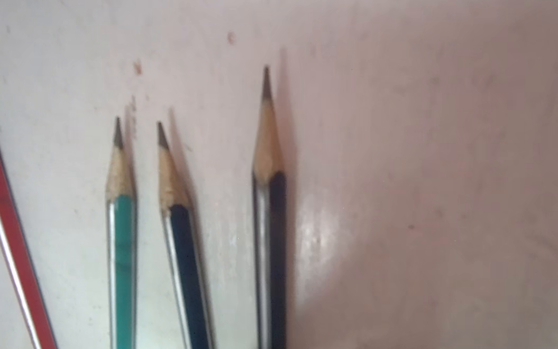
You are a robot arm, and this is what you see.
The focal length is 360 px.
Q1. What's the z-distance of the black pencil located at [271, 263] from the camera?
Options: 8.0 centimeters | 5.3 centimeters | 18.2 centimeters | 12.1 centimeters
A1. 8.0 centimeters

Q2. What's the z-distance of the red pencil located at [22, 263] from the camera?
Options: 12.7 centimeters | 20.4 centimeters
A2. 12.7 centimeters

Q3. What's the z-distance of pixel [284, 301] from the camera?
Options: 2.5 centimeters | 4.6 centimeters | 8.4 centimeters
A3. 8.4 centimeters

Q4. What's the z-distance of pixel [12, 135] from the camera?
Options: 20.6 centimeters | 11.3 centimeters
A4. 11.3 centimeters

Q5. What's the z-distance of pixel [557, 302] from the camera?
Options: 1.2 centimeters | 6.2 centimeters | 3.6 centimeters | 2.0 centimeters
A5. 6.2 centimeters

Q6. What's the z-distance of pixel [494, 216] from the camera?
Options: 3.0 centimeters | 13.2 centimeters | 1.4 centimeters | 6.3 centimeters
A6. 6.3 centimeters

